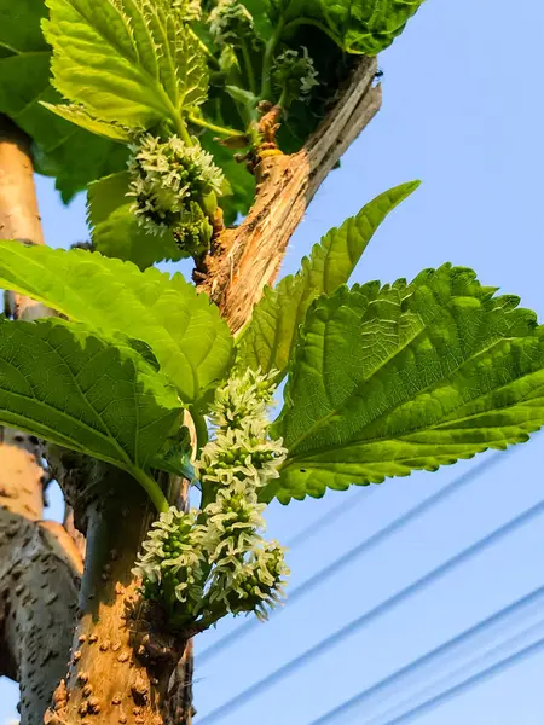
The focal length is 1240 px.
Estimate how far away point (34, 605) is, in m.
0.436
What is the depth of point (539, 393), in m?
0.342
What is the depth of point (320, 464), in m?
0.357
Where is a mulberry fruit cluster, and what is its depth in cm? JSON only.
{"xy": [226, 517], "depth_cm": 32.7}
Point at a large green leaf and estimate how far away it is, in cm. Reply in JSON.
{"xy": [312, 283], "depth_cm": 36.8}
